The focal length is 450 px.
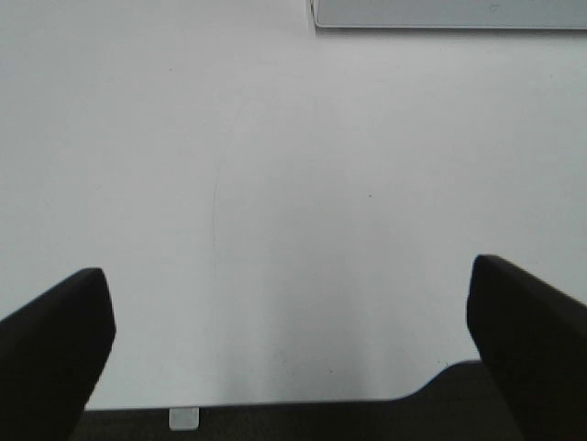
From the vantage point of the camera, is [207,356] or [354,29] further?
[354,29]

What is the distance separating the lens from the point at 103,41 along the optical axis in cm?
46.6

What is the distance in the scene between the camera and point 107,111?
425 mm

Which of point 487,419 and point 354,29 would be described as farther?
point 354,29

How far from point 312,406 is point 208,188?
0.191m

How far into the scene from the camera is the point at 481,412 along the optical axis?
314mm

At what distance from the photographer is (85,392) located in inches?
4.19

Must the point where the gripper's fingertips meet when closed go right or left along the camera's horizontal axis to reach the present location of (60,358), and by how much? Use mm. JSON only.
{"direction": "left", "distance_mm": 48}

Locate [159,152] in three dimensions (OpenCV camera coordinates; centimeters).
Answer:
(-11.9, -4.2, 40.6)

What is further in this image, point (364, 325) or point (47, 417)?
point (364, 325)

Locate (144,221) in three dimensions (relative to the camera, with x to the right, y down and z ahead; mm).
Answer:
(-121, 18, 374)

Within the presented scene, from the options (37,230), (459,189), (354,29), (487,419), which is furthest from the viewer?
(354,29)

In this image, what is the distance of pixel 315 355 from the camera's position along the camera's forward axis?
0.330 metres

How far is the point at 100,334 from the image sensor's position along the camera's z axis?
0.113 m

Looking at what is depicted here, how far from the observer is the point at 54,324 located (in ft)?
0.304

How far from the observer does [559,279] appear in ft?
1.196

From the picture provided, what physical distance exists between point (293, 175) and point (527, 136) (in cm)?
22.5

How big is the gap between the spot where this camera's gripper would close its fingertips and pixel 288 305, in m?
0.230

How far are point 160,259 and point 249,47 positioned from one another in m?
0.241

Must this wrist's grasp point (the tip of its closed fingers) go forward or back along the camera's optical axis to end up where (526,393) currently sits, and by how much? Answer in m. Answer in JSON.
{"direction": "back", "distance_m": 0.020}

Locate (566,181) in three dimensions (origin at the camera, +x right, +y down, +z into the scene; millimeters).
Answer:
(245, -17, 408)

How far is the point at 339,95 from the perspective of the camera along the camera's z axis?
44.5 centimetres

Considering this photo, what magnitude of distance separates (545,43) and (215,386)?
46.9 cm

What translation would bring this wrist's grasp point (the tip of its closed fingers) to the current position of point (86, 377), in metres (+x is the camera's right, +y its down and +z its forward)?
(-0.048, 0.009, -0.014)

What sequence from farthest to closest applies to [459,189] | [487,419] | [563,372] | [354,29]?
[354,29] > [459,189] > [487,419] > [563,372]

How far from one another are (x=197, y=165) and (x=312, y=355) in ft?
0.616

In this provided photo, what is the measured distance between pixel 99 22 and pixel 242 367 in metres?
0.380
